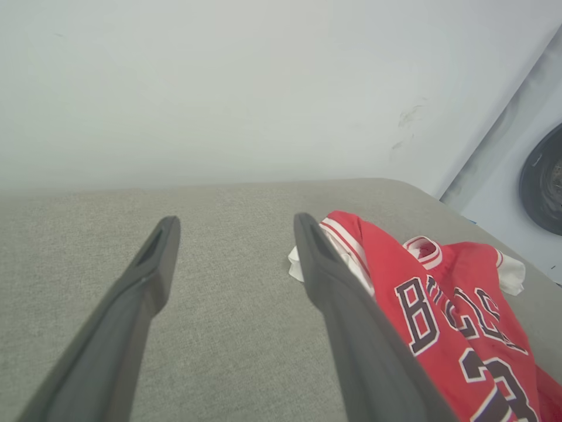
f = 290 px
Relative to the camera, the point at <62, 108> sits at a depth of 389 millimeters.
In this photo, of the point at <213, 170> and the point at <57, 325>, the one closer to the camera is the point at <57, 325>.
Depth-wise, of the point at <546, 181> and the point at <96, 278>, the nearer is the point at <96, 278>.
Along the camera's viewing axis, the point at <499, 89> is 1000 millimeters out.
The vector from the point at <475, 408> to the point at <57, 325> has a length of 330 millimeters.
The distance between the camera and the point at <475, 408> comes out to 233 millimeters.
